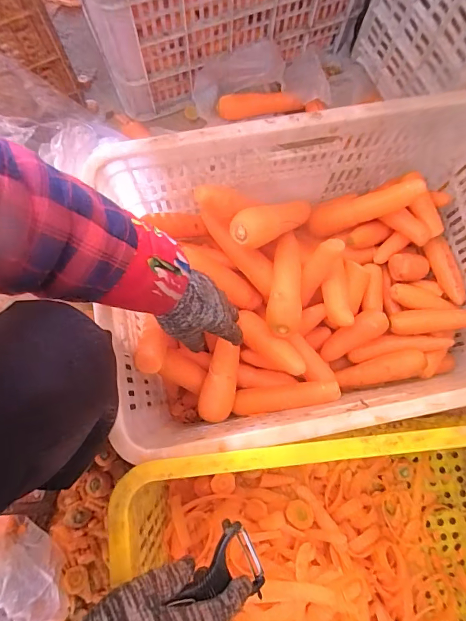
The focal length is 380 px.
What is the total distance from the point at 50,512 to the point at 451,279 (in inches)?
29.15

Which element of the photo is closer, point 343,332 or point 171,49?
point 343,332

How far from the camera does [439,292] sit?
1.907ft

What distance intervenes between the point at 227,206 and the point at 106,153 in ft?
0.52

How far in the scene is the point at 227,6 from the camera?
2.068 ft

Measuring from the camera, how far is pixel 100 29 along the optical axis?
1.952 feet

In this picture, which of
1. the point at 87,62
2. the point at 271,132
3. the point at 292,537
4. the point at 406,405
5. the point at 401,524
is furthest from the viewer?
the point at 87,62

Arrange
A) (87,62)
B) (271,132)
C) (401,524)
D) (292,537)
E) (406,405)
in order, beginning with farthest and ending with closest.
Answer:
(87,62), (401,524), (292,537), (271,132), (406,405)

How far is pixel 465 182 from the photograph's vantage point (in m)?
0.54

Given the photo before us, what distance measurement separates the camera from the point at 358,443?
1.214 ft

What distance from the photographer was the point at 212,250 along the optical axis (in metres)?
0.59

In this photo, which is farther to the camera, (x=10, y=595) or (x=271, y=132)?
(x=10, y=595)

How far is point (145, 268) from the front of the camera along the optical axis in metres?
0.33

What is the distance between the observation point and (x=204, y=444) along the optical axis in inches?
14.55

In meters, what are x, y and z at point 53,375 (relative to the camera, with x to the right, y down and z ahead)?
(-0.109, 0.039, 0.229)

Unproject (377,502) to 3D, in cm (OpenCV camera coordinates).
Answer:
(23.3, 31.1, 60.8)

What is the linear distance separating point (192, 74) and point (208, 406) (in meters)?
0.62

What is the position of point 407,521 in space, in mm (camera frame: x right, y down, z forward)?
(281, 339, 605)

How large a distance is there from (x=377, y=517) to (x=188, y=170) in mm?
599

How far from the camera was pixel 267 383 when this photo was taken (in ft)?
1.81

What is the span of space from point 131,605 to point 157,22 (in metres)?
0.78

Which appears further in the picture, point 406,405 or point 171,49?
point 171,49

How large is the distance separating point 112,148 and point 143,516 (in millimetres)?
419
